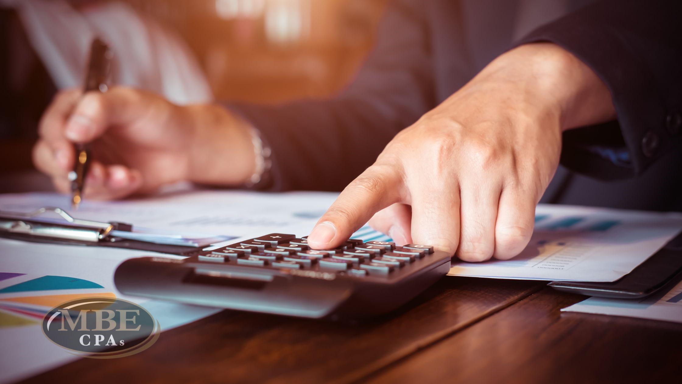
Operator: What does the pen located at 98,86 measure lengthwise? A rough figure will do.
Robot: About 5 in
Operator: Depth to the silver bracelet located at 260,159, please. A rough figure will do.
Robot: About 26 in
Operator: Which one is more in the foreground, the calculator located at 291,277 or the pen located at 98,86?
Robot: The calculator
